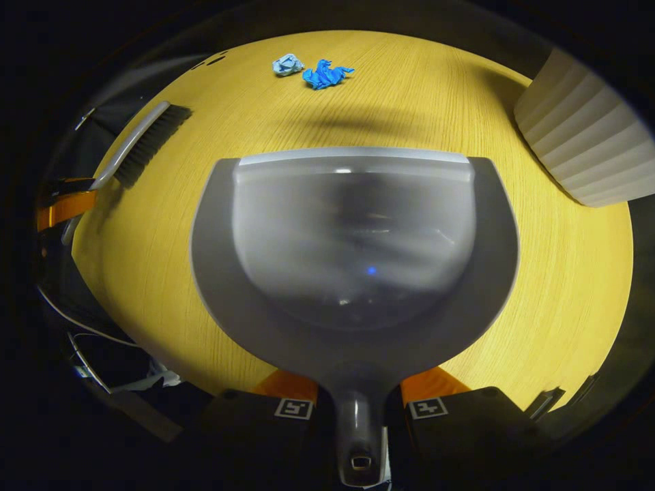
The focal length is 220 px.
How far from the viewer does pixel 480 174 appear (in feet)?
0.42

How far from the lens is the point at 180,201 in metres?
0.19

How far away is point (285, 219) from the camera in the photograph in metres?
0.16

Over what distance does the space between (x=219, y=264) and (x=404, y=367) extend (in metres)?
0.13

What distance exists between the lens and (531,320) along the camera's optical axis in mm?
115

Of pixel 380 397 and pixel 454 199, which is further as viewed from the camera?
pixel 454 199

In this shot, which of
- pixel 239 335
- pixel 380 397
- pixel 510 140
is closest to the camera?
pixel 380 397

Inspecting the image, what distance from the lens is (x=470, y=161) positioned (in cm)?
13.5

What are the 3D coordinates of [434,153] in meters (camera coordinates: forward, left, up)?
(0.139, -0.080, 0.082)

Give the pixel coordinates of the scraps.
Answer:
(310, 76)

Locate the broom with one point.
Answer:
[139,147]

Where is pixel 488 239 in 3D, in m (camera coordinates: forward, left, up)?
(0.117, -0.107, 0.005)

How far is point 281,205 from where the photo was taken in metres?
0.16

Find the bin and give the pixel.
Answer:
(589,147)

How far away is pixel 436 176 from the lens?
0.14 metres

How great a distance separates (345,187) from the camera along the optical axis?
0.502 feet

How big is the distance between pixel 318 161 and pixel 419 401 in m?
0.17

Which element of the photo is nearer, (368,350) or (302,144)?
(368,350)

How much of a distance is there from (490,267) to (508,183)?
105mm

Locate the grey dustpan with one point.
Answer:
(354,246)

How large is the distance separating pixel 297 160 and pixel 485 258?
15.7cm
